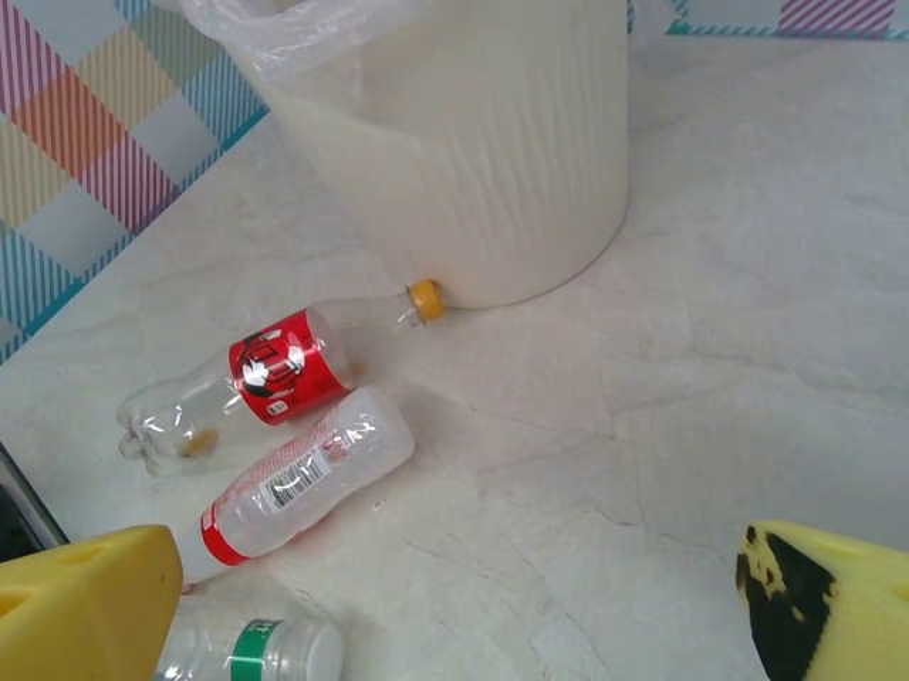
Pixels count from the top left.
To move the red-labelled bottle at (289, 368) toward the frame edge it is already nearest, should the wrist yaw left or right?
right
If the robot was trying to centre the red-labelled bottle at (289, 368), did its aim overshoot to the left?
no
